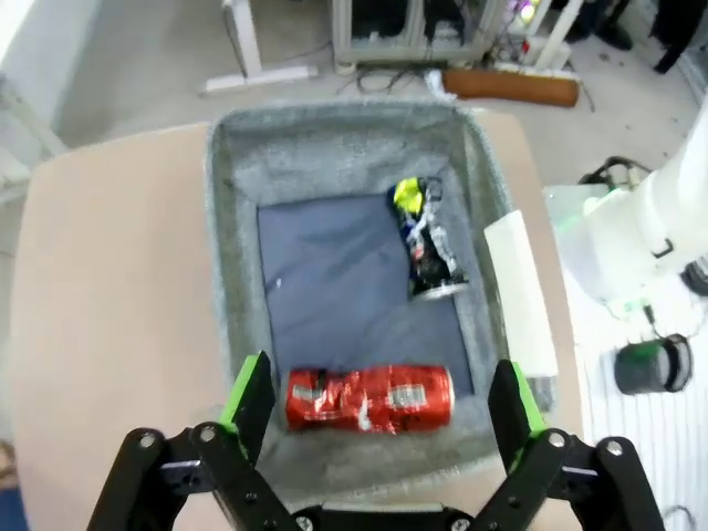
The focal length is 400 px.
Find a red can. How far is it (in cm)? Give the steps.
Position in the image: (394, 398)
Opposite edges: (287, 399), (454, 399)
Apparent span = 454 - 287 = 167 px
Physical span ≈ 12.3 cm
Distance from the camera = focal length × physical span / apparent span = 400 × 12.3 / 167 = 29.5 cm
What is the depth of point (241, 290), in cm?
30.4
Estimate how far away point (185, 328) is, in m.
0.34
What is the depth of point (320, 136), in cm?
32.7
